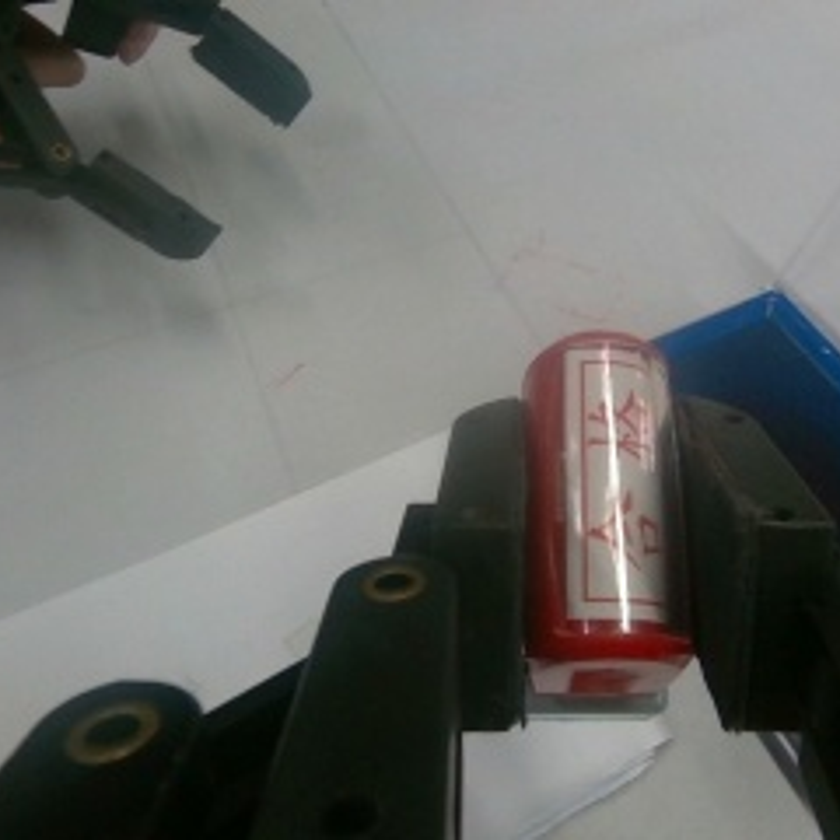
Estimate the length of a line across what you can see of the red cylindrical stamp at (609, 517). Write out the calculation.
Actual span ~ 4.5 cm
Opposite edges: (609, 334), (609, 694)
Span in the image = 694 - 334 = 360 px
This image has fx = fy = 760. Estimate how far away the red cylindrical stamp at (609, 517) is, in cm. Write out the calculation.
Distance from the camera = focal length * actual span / span in the image = 760 * 4.5 / 360 = 9.5 cm
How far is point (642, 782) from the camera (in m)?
0.181
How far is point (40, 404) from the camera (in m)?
0.246
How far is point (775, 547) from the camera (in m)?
0.073
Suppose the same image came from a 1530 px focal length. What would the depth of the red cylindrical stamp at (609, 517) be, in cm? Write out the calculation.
Distance from the camera = focal length * actual span / span in the image = 1530 * 4.5 / 360 = 19.1 cm
